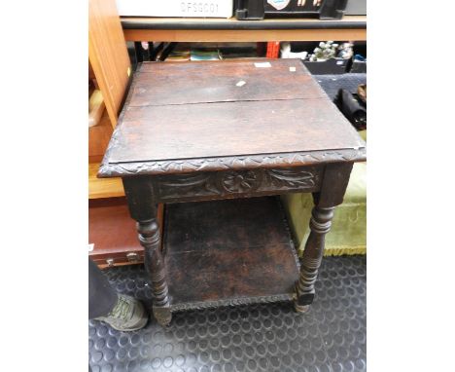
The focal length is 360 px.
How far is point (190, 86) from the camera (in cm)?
102.8
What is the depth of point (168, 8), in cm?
113.7
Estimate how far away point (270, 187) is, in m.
0.86
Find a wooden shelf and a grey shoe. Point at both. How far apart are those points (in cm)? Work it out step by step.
Wooden shelf: at (243, 29), depth ≈ 118.9 cm
Grey shoe: at (126, 315), depth ≈ 111.3 cm
Offset across the image ≈ 98.5 cm
Depth offset = 118.9 - 111.3 = 7.6 cm
Straight-line distance = sqrt(offset across the image^2 + depth offset^2) = sqrt(98.5^2 + 7.6^2) = 98.8 cm
